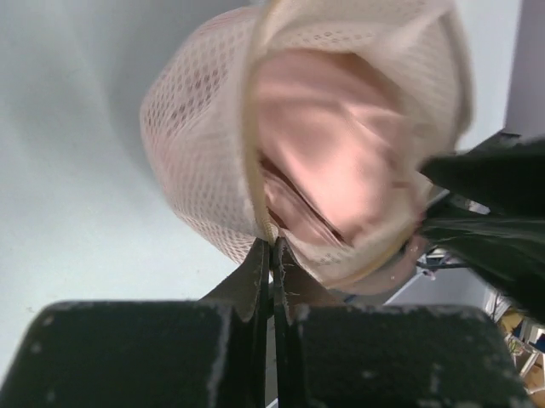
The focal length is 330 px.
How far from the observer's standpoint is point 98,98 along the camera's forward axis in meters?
0.209

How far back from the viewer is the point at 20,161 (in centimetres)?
19.3

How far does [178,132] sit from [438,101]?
5.48 inches

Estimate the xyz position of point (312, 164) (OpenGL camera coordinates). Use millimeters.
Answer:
(23, 25, -200)

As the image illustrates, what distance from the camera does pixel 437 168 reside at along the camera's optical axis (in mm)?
175

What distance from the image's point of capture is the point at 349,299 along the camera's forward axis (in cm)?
44.2

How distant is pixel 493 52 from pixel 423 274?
0.368 meters

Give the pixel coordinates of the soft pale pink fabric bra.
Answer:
(332,153)

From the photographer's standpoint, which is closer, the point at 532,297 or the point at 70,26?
the point at 532,297

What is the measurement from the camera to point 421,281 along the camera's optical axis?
568 mm

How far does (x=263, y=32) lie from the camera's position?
0.132m

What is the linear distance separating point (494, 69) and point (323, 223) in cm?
50.7

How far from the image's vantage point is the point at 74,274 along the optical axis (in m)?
0.228

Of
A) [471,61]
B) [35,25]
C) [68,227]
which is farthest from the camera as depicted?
[471,61]

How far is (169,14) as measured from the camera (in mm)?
221

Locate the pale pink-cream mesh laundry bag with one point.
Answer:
[196, 144]

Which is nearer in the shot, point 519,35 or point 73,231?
point 73,231

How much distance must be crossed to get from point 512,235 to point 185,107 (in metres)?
0.158

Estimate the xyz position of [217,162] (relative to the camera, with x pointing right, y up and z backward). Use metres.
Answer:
(-0.023, 0.017, -0.132)
